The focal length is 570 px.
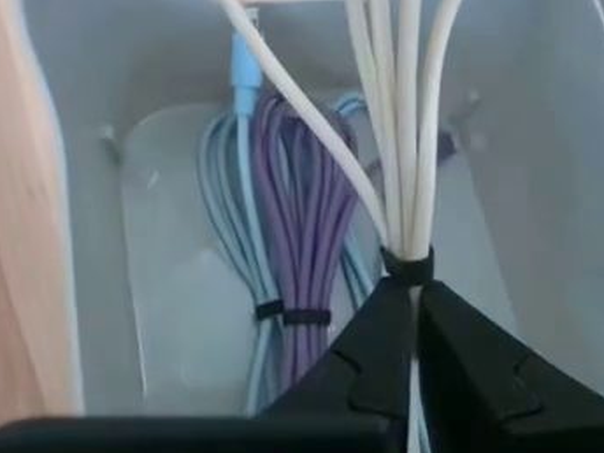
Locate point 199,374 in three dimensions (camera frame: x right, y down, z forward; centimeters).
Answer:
(-3.1, 4.5, 18.1)

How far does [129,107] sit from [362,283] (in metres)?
0.093

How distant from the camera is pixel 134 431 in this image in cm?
3.7

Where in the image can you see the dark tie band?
[406,258]

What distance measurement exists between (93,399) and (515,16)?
157 millimetres

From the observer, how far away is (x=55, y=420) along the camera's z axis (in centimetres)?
3.8

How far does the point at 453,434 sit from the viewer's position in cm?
7.6

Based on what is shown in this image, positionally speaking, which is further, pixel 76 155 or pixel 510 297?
pixel 510 297

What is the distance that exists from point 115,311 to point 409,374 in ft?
0.364

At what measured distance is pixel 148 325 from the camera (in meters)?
0.184

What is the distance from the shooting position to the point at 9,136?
202 mm

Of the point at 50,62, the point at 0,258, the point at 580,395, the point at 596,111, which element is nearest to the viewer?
the point at 580,395

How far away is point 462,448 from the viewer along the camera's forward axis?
0.071 metres

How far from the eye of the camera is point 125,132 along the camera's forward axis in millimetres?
197

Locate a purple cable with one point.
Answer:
(306, 185)

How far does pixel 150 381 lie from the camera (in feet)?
0.588

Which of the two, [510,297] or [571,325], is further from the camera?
[510,297]

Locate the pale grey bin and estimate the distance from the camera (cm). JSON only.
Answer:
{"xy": [589, 185], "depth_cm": 16.0}

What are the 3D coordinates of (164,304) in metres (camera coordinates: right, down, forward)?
(-0.043, 0.024, 0.187)

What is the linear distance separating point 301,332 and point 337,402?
0.358ft
